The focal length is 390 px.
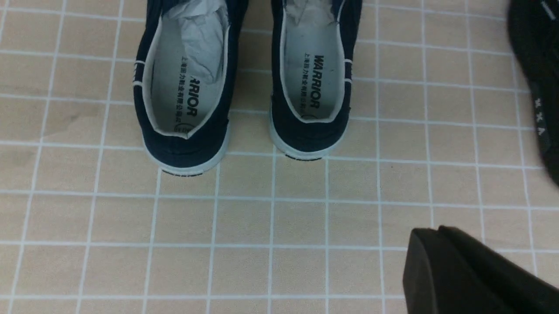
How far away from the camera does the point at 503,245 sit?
0.35 meters

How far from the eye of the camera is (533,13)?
37.8cm

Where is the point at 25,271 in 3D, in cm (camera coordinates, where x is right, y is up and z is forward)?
(-19.5, -8.3, 30.1)

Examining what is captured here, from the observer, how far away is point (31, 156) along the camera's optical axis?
1.051ft

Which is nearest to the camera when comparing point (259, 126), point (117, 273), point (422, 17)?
point (117, 273)

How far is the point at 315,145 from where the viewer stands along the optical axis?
301mm

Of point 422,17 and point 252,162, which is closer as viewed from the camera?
point 252,162

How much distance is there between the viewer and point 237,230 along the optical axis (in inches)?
12.87

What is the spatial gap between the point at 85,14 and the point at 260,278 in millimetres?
275

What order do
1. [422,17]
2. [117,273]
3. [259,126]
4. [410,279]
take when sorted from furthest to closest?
[422,17] > [259,126] > [117,273] > [410,279]

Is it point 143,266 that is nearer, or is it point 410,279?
point 410,279

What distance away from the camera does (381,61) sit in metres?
0.38

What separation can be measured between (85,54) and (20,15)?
0.222 feet

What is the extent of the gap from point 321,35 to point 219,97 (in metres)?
0.12

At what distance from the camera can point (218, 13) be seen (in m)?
0.31

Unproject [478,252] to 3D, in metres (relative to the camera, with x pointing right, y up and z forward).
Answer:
(0.050, -0.023, 0.101)

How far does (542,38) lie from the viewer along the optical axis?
367 millimetres

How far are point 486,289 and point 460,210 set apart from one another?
0.952ft

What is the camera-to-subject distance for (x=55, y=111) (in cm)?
33.0

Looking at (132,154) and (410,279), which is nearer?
(410,279)

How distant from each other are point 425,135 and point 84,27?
0.32 metres

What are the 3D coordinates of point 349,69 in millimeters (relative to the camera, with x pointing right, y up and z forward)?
(51, 71, 300)

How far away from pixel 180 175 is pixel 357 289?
17.3 centimetres
